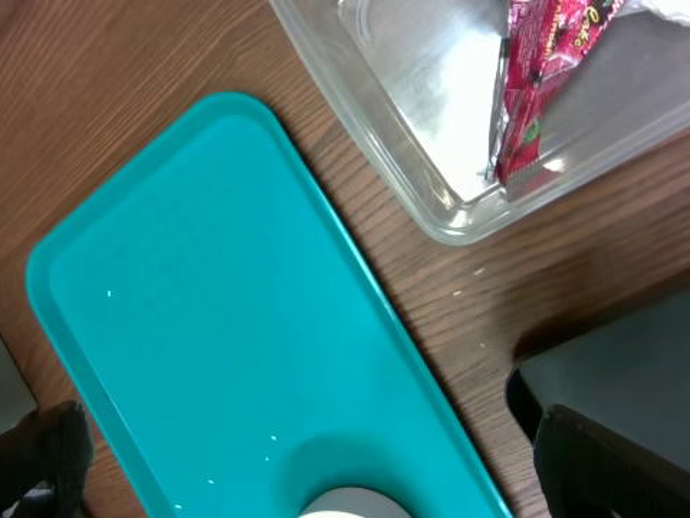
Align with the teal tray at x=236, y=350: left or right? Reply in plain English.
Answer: Confirmed: left.
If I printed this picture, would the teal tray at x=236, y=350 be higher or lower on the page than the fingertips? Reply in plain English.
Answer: The teal tray at x=236, y=350 is higher in the picture.
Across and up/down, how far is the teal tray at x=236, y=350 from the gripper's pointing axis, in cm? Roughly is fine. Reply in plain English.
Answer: Go 6 centimeters to the left and 16 centimeters down.
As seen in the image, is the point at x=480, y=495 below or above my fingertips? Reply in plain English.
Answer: The point at x=480, y=495 appears below the fingertips in the image.
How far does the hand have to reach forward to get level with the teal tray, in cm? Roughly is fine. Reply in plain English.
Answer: Estimated 25 centimeters.
